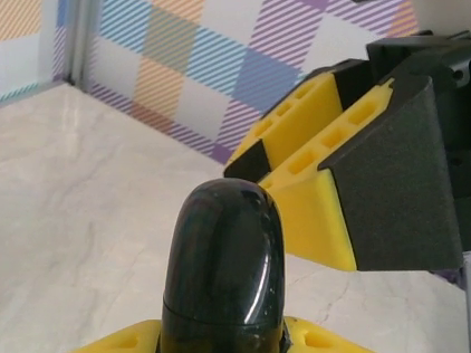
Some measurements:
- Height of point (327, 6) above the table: 258mm.
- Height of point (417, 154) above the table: 320mm.
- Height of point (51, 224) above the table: 0mm.
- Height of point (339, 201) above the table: 301mm.
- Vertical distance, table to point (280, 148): 283mm.
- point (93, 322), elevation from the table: 0mm.
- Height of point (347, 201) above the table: 302mm.
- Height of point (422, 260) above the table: 291mm.
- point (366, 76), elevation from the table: 317mm.
